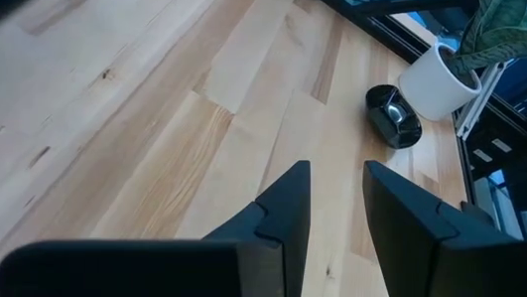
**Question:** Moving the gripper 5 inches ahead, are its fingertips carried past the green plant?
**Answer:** no

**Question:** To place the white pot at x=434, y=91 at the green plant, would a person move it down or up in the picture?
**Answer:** up

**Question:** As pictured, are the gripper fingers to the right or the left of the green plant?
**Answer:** left

